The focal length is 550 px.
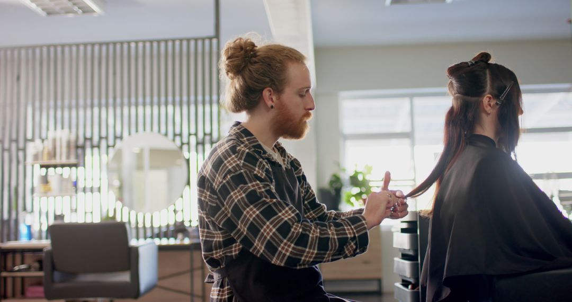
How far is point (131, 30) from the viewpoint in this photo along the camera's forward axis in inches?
225

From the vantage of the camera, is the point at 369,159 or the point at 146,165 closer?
the point at 146,165

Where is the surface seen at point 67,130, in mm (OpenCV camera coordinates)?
(-1959, -188, 4969)

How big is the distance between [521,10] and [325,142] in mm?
2511

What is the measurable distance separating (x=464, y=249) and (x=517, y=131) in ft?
1.38

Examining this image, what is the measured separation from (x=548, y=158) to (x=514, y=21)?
1.89 meters

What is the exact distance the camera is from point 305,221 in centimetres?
130

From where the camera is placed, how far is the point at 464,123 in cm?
161

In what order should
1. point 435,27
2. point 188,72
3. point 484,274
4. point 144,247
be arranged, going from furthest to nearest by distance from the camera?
point 435,27 > point 188,72 > point 144,247 > point 484,274

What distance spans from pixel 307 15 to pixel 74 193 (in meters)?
2.54

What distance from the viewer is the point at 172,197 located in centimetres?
493

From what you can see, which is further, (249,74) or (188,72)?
(188,72)

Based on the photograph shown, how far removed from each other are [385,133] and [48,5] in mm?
3963

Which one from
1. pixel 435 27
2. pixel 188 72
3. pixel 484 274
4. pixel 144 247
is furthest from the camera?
pixel 435 27

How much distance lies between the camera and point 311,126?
6312mm

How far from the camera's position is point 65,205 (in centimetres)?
662

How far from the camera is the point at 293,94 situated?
1.48 meters

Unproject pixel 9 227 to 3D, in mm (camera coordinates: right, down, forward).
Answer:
(-2423, 665, 4852)

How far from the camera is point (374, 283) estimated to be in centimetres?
623

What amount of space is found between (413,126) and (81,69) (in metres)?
3.97

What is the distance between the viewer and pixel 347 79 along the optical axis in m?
6.50

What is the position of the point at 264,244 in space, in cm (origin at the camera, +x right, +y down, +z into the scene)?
(-5, 21, 124)

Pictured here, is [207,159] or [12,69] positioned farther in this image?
[12,69]
